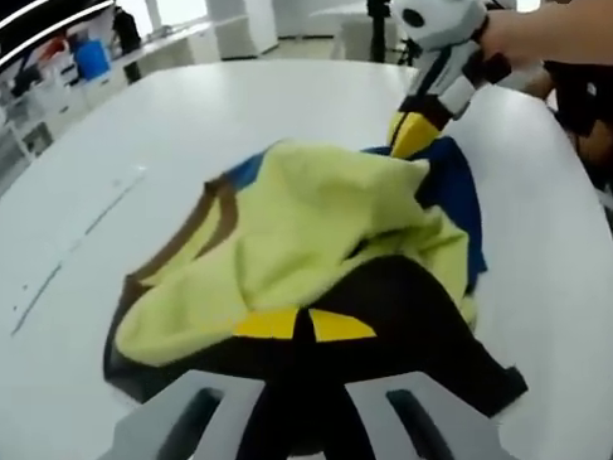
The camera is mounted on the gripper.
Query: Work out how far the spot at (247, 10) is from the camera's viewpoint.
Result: In this image, the depth of the spot at (247, 10) is roughly 266.0 centimetres.
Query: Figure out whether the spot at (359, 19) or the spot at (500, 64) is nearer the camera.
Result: Depth-wise, of the spot at (500, 64) and the spot at (359, 19), the nearer is the spot at (500, 64).
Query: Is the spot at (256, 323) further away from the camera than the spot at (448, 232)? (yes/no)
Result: No.
